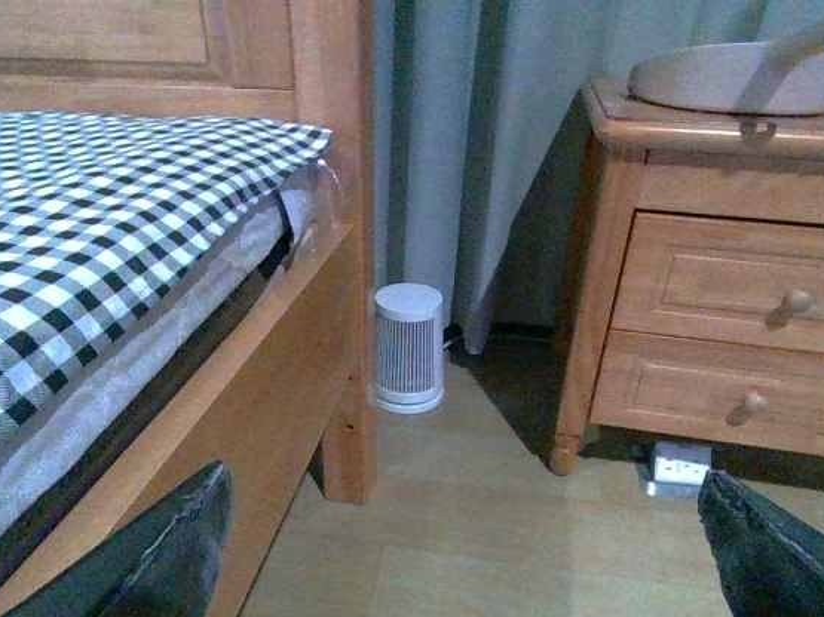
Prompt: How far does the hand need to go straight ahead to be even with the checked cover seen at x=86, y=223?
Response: 21 centimetres

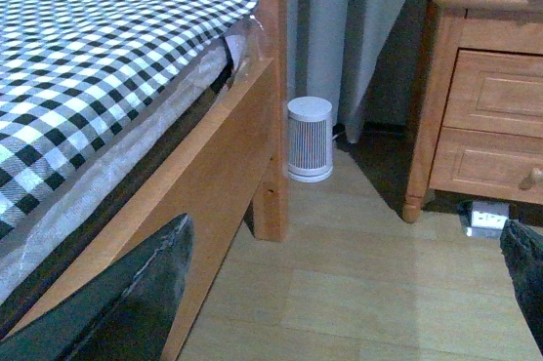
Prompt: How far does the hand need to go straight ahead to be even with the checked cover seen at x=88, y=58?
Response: 21 centimetres

